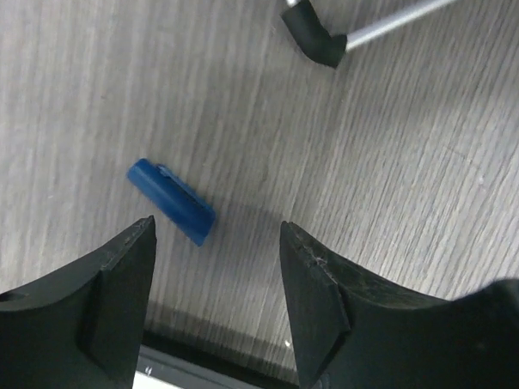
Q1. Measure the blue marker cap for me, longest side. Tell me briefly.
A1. 40 mm.

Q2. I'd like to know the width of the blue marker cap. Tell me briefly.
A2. Around 15 mm across.

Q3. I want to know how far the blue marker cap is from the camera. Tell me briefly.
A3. Roughly 149 mm.

